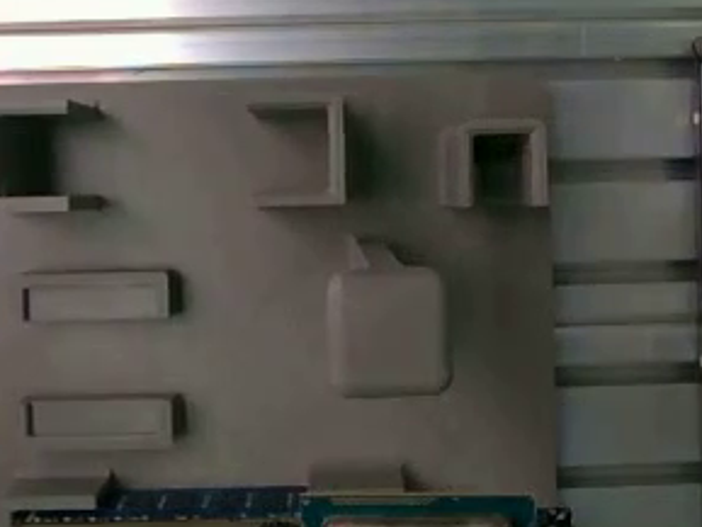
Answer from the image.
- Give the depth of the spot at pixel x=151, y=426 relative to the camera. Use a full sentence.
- Along the camera's viewing axis, the spot at pixel x=151, y=426 is 360mm out.
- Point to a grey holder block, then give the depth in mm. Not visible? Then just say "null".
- x=244, y=394, 371mm
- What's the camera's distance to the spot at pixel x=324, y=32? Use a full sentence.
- The image puts the spot at pixel x=324, y=32 at a depth of 366mm.
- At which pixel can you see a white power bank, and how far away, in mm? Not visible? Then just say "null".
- null
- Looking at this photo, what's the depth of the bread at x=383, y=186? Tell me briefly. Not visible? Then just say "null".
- null
